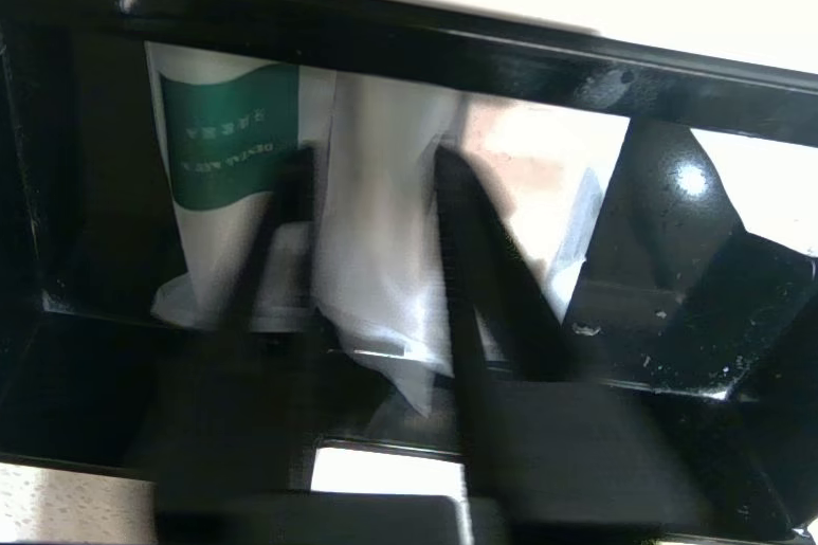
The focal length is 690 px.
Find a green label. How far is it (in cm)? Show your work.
Location: (232, 120)
Edge pixels: (167, 144), (298, 131)
Span in the image = √((298 - 167)² + (144 - 131)²) = 132 px
Real span ≈ 2.3 cm
Distance = focal length · real span / span in the image = 690 · 2.3 / 132 = 12.0 cm
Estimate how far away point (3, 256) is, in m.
0.154
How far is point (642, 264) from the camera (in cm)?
17.2
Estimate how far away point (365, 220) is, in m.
0.137
